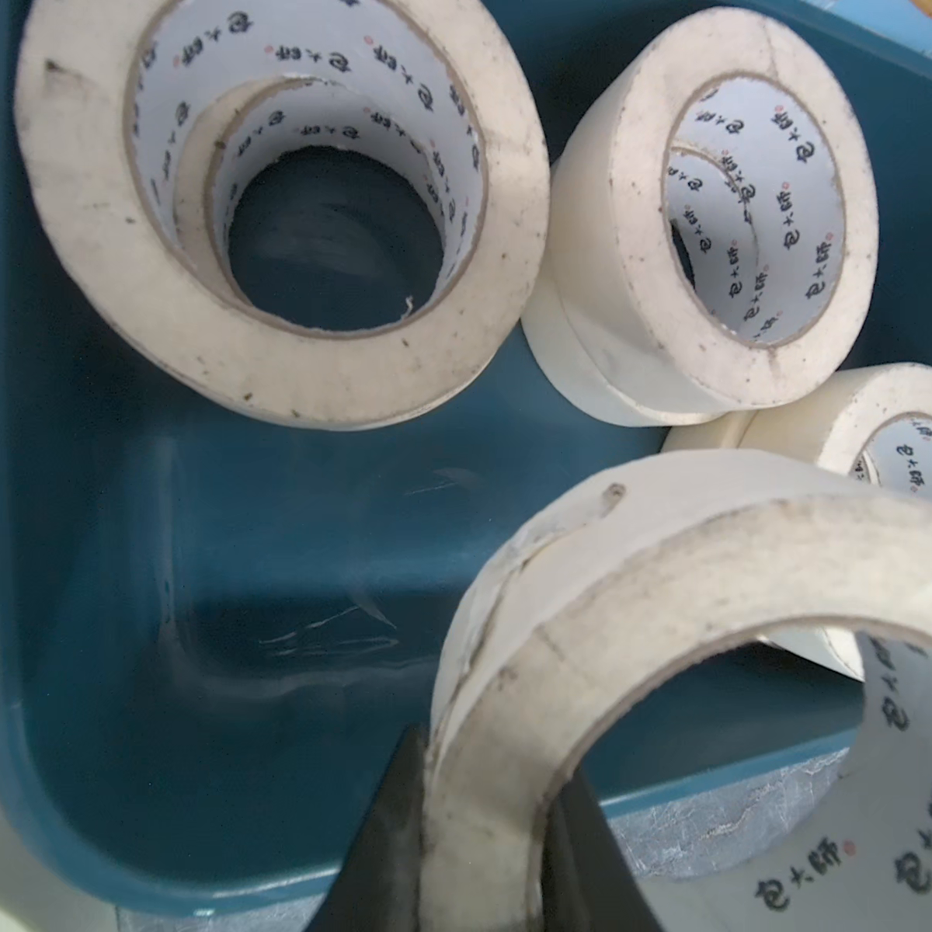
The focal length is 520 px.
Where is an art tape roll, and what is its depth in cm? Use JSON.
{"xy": [395, 82], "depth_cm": 14.8}
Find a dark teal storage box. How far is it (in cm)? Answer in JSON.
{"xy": [172, 529], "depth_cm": 17.5}
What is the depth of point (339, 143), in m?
0.187
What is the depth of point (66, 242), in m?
0.106
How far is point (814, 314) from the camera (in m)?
0.179
